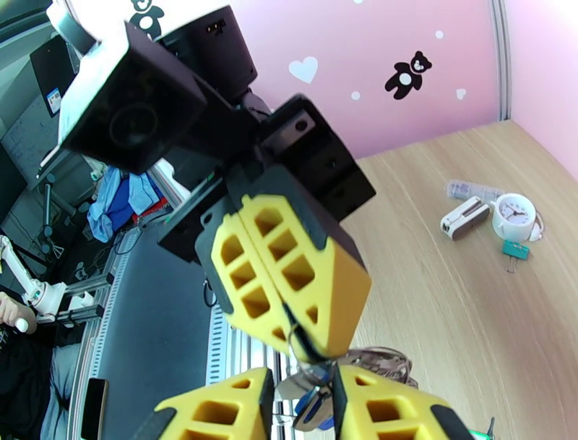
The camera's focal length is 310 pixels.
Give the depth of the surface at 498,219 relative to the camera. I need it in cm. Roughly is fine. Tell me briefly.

45cm or so.

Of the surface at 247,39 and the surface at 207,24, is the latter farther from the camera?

no

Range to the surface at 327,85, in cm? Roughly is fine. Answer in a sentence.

I'd say 68cm.

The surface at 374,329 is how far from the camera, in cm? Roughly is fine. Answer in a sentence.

I'd estimate 44cm.

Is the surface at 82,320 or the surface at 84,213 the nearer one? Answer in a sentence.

Pretty sure it's the surface at 82,320.

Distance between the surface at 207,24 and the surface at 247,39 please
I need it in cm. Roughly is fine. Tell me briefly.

About 55cm, straight-line.

